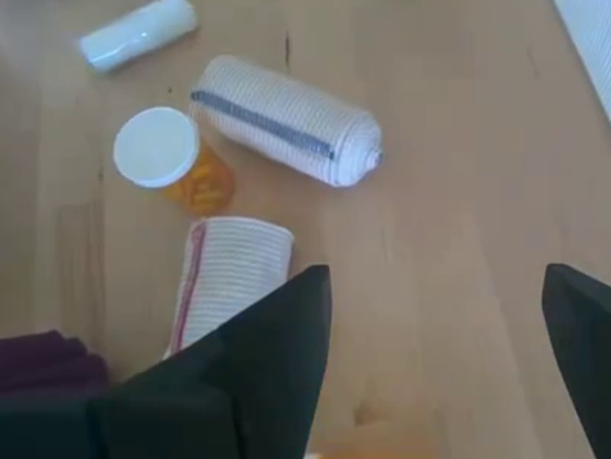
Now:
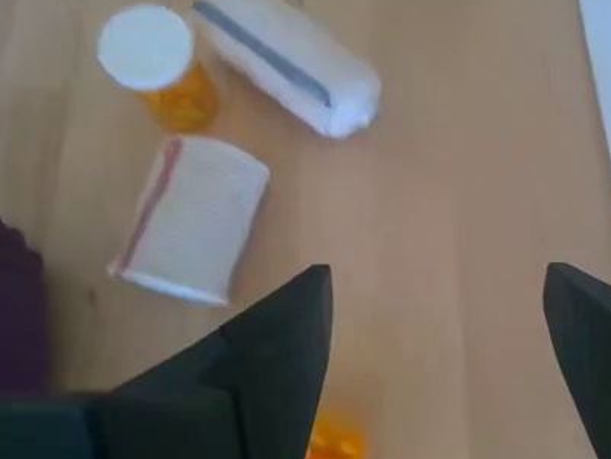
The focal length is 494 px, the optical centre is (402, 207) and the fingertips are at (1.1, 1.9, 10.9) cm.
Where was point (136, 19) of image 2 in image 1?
[142, 123]
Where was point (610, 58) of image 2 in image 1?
[597, 47]
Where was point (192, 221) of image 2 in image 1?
[229, 298]
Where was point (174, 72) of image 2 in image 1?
[187, 162]
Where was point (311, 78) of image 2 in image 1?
[311, 137]
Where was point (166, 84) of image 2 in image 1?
[182, 175]
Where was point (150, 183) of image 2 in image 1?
[185, 271]
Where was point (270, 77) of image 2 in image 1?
[275, 144]
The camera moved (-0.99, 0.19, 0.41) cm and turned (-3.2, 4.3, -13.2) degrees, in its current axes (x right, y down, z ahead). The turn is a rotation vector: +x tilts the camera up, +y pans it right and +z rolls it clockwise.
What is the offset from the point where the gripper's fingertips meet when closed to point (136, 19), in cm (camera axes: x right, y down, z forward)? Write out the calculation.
Same point in image 1: (142, 123)
Lens distortion: small
Without the rotation = (142, 123) rotated by (3.2, -4.3, 13.2) degrees = (120, 25)
Parallax in x = 120 − 136 = -16 px
Pixels from centre = 120 − 402 = -282 px
Depth = (focal length × move right − pixels from centre × move ahead) / parallax = (494 × (-0.99) − (-282) × 0.41) / (-16) = (-489.06 − (-115.62)) / (-16) = -373.44 / (-16) = 23.3 cm
Right of the camera ≈ -12.7 cm
Down from the camera ≈ -9.0 cm
From the fingertips = (right, down, depth) − fingertips = (-12.7, -9.0, 23.3) − (1.1, 1.9, 10.9) = (-13.8, -10.9, 12.4) cm
Between the fingers? no
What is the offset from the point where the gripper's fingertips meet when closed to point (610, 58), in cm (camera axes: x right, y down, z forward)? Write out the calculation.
Same point in image 1: (597, 47)
Lens distortion: small
Without the rotation = (597, 47) rotated by (3.2, -4.3, 13.2) degrees = (592, 66)
Parallax in x = 592 − 610 = -18 px
Pixels from centre = 592 − 402 = 190 px
Depth = (focal length × move right − pixels from centre × move ahead) / parallax = (494 × (-0.99) − 190 × 0.41) / (-18) = (-489.06 − 77.9) / (-18) = -566.96 / (-18) = 31.5 cm
Right of the camera = (x − centre x) × depth / focal length = (610 − 402) × 31.5 / 494 = 13.3 cm
Down from the camera = (y − centre y) × depth / focal length = (58 − 207) × 31.5 / 494 = -9.5 cm
From the fingertips = (right, down, depth) − fingertips = (13.3, -9.5, 31.5) − (1.1, 1.9, 10.9) = (12.2, -11.4, 20.6) cm
Between the fingers? no
